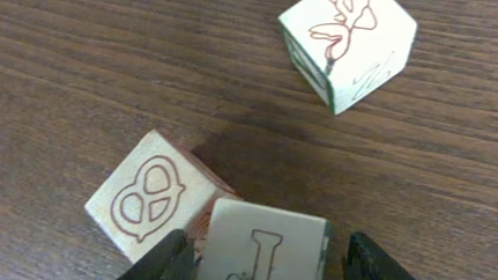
Operator: In the camera view, which way is the pretzel block @ (149, 208) from the bird block @ (348, 36): left or right?
Robot: left
Operator: Measured from the pretzel block @ (149, 208), is the bird block @ (348, 36) up or down in the camera frame?
Robot: up
